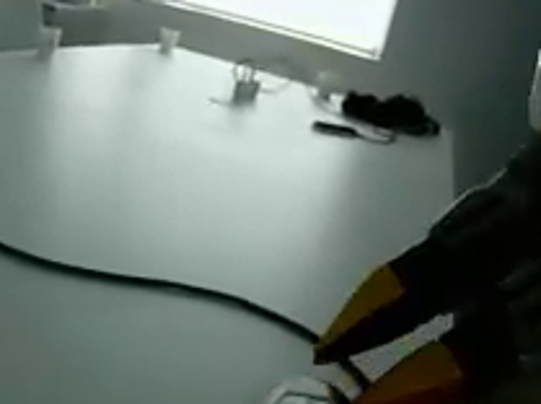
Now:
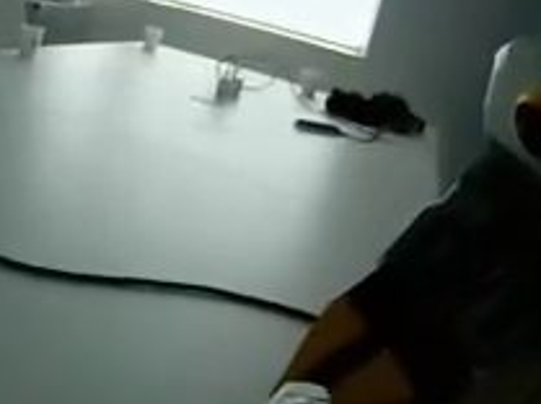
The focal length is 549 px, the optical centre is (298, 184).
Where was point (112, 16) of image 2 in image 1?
[128, 19]
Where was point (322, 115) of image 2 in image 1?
[338, 117]
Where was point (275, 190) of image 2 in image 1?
[291, 191]
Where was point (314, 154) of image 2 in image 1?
[330, 155]
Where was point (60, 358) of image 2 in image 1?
[84, 354]
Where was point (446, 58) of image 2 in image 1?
[460, 61]
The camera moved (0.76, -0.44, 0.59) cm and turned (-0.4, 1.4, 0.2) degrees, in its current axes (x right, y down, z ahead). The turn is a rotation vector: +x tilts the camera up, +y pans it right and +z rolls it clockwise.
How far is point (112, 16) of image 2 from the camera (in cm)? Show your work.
Same point in image 1: (128, 19)
Lens distortion: too large to triangulate
Depth ~ 272.6 cm
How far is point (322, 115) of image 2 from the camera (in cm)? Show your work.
Same point in image 1: (338, 117)
Lens distortion: small
With the camera's turn undone = (338, 117) rotated by (0.4, -1.4, -0.2) degrees = (324, 113)
Parallax in x = 324 - 322 = 2 px, too small to triangulate
Depth ~ 157.0 cm
